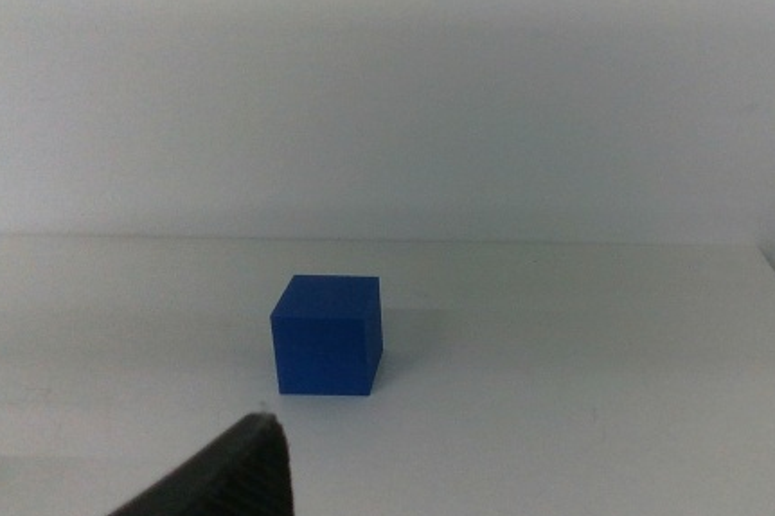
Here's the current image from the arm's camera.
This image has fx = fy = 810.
| the blue cube seen at (329, 335) aperture needed | 62 millimeters |
| the blue cube seen at (329, 335) depth estimate | 437 millimeters |
